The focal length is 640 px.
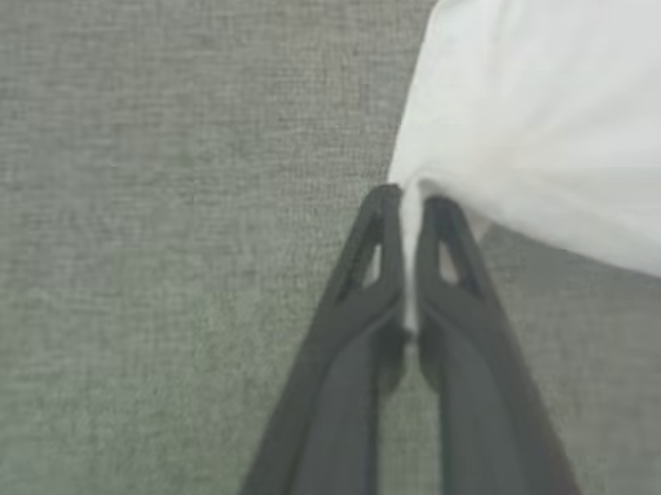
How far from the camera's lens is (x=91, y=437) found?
0.460 ft

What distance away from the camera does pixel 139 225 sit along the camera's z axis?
148 mm

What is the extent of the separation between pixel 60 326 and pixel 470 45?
0.11 m

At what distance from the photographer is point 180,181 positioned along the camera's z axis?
15.0cm

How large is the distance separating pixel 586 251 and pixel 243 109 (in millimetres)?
88

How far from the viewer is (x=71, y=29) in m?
0.16

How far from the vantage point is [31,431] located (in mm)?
141

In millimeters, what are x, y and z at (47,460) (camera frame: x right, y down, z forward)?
(-55, 41, 140)

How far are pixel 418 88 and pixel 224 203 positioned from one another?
5.2 cm

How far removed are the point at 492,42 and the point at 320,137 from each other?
0.158ft

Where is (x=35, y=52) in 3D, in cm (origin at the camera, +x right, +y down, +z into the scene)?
(-7.1, -4.8, 16.0)

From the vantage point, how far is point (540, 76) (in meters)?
0.14

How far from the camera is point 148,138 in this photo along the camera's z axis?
153 millimetres

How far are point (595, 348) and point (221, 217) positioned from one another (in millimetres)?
89

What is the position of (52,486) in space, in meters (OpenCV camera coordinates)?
(-0.053, 0.046, 0.139)

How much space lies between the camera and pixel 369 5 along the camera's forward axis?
0.16 metres

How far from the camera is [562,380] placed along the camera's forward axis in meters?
0.14

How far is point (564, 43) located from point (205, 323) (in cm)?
10.5
